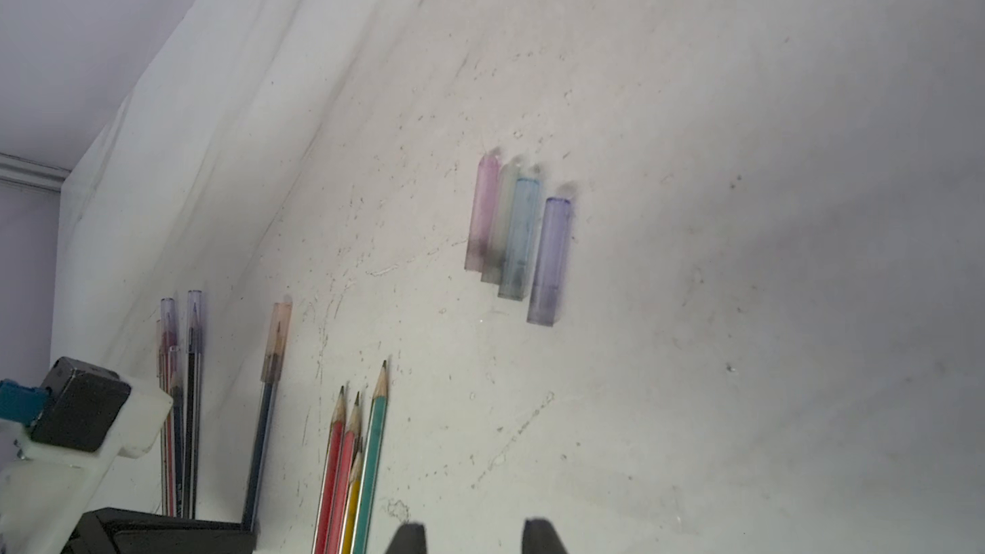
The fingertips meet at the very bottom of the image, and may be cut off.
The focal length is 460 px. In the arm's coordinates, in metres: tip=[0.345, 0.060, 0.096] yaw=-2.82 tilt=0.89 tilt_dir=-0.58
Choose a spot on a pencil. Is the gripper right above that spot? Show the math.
Pencil: pixel (338, 416)
Spot straight below the gripper: (613, 481)
Error right in the image ~ -0.146 m
Error up in the image ~ 0.014 m
Image right, in the arm's axes = (cos(yaw), sin(yaw)) = (cos(-2.82), sin(-2.82)) = (-0.949, -0.316)
Image up, in the arm's axes = (-sin(yaw), cos(yaw)) = (0.316, -0.949)
Move = error right * image right + error up * image up = -0.146 * (-0.949, -0.316) + 0.014 * (0.316, -0.949) = (0.143, 0.033) m
Goal = tip + move = (0.345, 0.060) + (0.143, 0.033) = (0.488, 0.093) m
Length of the move = sqrt(0.143**2 + 0.033**2) = 0.147 m
Lined up (within 0.02 m)? 0.147 >= 0.02, so no
